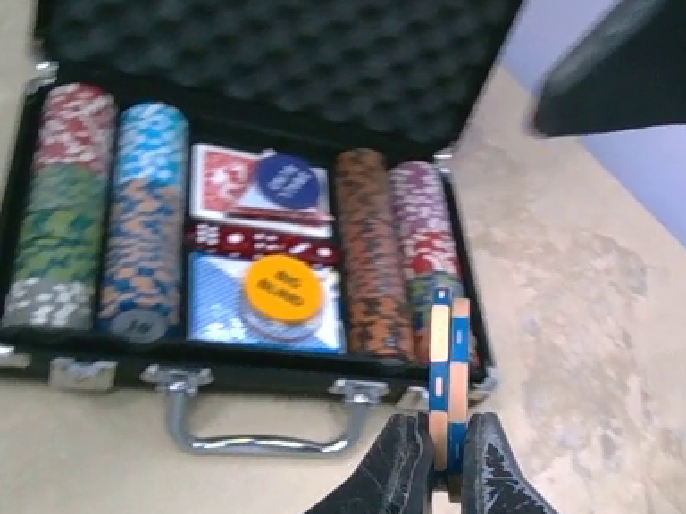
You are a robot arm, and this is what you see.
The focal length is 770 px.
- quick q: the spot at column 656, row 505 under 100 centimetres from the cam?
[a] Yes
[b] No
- a
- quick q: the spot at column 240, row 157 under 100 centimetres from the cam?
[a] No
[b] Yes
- b
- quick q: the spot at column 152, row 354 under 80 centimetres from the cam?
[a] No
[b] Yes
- b
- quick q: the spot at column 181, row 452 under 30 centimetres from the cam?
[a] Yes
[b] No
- b
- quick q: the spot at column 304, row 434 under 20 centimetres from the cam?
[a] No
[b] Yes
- a
